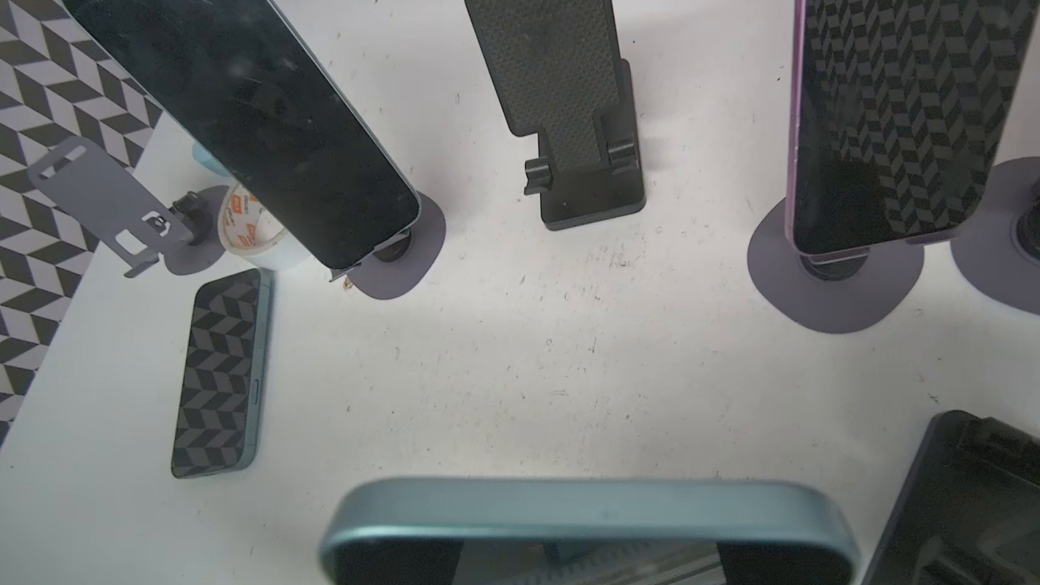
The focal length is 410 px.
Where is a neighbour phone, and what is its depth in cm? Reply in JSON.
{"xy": [913, 31], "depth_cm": 13.1}
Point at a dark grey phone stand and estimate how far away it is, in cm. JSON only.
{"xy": [84, 170], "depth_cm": 29.7}
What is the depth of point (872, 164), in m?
0.152
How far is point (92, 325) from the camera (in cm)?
39.7
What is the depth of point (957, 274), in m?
0.212
